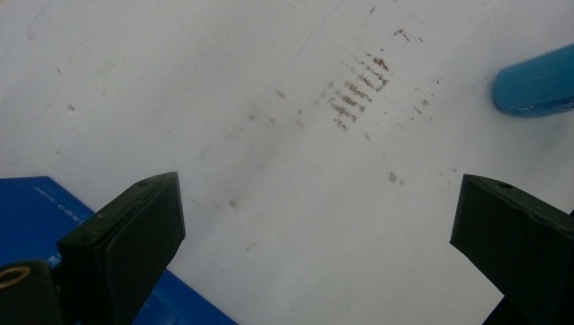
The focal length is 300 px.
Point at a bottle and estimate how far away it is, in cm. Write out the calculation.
Pixel: (535, 81)
Endpoints: (533, 58), (533, 115)
Span in pixels = 115 - 58 = 57 px
Real span ~ 4.8 cm
Distance = focal length * real span / span in pixels = 300 * 4.8 / 57 = 25.3 cm
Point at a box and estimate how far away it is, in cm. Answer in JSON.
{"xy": [42, 203], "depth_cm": 20.4}
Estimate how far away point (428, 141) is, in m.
0.270
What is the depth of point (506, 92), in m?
0.257
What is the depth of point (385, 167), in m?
0.266
